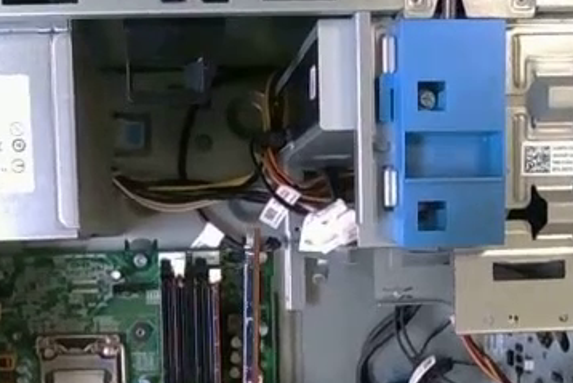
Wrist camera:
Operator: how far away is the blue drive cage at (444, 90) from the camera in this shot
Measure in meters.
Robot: 0.228 meters
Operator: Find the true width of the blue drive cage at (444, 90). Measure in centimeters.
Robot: 4.3 centimeters
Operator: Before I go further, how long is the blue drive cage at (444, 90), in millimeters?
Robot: 82 millimeters
